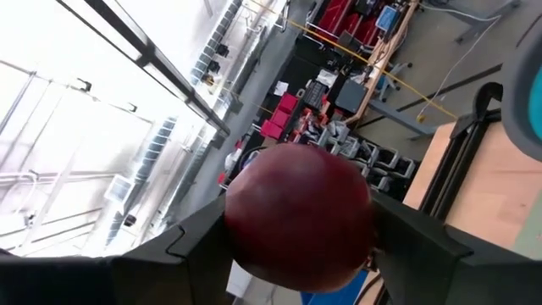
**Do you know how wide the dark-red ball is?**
4.5 centimeters

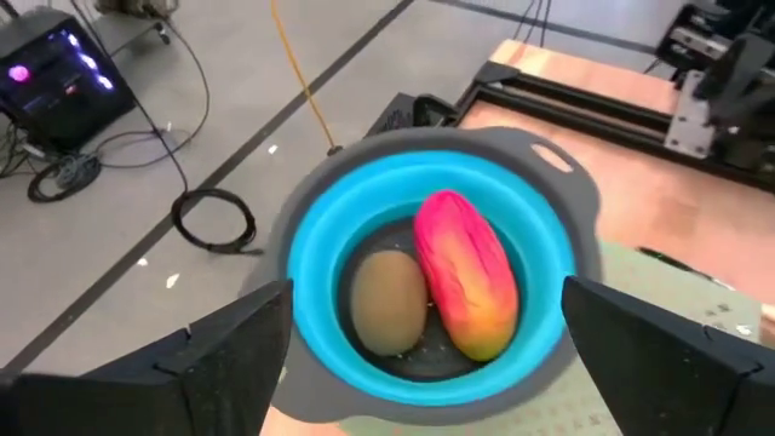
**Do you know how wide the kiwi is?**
5.0 centimeters

